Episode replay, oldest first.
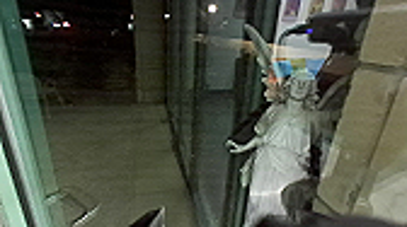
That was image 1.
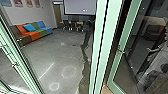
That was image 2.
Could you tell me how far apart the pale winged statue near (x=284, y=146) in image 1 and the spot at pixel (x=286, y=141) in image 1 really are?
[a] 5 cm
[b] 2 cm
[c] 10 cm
[b] 2 cm

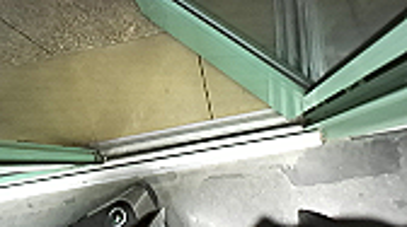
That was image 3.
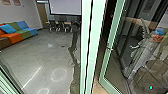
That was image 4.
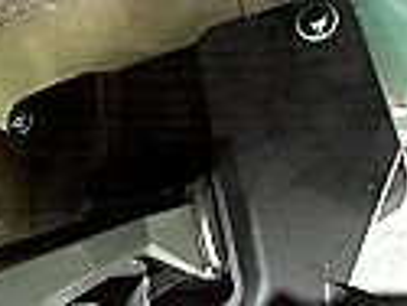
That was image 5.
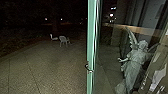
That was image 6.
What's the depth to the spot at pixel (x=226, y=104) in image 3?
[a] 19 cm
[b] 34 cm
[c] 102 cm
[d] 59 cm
[c] 102 cm

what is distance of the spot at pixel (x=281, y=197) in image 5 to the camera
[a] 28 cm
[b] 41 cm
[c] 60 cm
[b] 41 cm

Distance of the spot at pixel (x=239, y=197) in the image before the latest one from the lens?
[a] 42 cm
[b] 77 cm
[a] 42 cm

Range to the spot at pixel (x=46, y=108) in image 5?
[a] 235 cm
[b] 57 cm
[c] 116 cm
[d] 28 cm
[b] 57 cm

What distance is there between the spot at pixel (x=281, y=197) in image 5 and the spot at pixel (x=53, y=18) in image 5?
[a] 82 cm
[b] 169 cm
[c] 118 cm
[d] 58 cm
[a] 82 cm

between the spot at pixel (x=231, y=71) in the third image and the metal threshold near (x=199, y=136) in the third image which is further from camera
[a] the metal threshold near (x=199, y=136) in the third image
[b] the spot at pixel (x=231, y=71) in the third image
[a] the metal threshold near (x=199, y=136) in the third image

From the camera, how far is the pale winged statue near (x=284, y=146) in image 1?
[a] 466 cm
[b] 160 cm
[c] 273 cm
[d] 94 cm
[d] 94 cm

